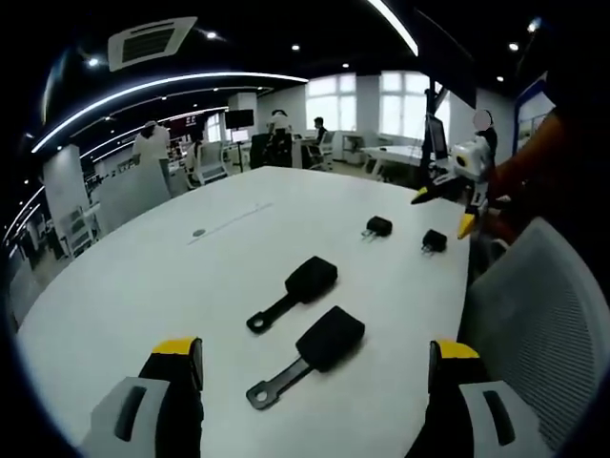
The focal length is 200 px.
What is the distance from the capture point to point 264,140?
2660 millimetres

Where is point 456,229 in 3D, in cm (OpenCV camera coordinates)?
(38.7, -3.7, 45.5)

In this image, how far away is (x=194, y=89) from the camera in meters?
3.516

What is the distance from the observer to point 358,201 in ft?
1.981

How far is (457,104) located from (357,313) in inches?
178.59

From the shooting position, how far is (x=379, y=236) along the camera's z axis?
16.96 inches

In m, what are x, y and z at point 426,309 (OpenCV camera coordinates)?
(0.167, 0.099, 0.257)

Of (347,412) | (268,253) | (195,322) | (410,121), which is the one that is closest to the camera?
(347,412)

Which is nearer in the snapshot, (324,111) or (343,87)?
(343,87)

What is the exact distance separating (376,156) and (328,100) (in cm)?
367.2

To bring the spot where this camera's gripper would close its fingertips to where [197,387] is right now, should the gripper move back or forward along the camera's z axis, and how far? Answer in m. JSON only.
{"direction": "back", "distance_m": 0.057}

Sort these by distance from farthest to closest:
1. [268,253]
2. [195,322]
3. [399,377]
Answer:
[268,253] → [195,322] → [399,377]

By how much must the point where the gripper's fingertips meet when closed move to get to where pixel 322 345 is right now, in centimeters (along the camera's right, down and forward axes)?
(0.5, 5.3, 8.4)

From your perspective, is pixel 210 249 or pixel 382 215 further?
pixel 382 215

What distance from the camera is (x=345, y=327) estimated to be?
21.2 cm

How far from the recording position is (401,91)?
329.6cm

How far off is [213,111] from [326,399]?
7.737 meters

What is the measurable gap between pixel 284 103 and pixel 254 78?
138.1 centimetres

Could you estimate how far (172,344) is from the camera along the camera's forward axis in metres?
0.070

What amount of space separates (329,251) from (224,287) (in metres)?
0.205

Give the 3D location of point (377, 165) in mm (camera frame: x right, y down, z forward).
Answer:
(717, -880, 2100)

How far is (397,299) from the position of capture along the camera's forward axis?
0.280 meters

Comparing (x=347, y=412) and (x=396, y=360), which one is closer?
(x=347, y=412)

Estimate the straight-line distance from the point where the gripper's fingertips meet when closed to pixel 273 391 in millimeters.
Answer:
123

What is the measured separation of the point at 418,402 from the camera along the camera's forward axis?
0.148m

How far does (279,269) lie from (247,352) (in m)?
0.162

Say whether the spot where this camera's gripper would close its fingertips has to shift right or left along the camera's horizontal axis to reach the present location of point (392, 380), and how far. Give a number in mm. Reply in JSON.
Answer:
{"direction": "right", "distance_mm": 84}
